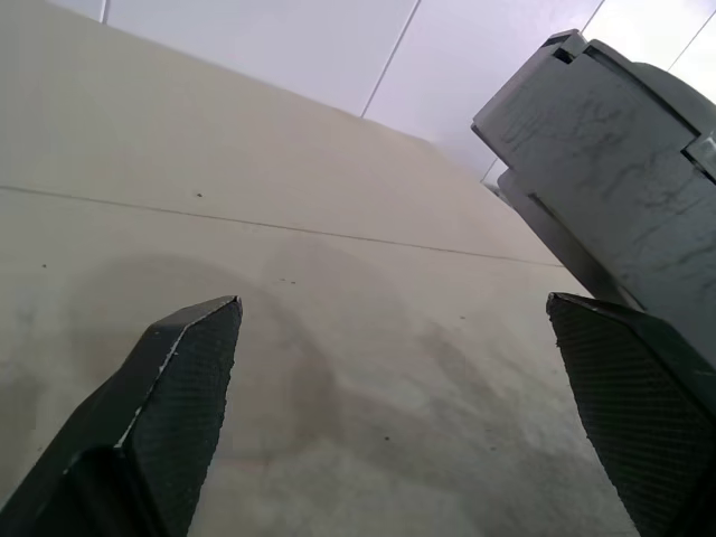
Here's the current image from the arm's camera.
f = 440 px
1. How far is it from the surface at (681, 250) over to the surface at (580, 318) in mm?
23
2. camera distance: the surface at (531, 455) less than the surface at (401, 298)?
yes
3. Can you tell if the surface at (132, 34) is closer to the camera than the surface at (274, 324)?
no
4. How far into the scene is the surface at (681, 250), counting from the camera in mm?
85
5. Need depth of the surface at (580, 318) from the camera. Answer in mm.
87
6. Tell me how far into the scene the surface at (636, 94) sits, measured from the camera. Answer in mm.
87
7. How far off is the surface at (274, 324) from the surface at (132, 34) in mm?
430
